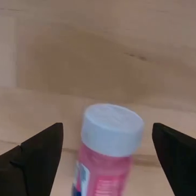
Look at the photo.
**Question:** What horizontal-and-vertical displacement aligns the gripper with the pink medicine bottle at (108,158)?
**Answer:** left by 0.003 m; down by 0.003 m

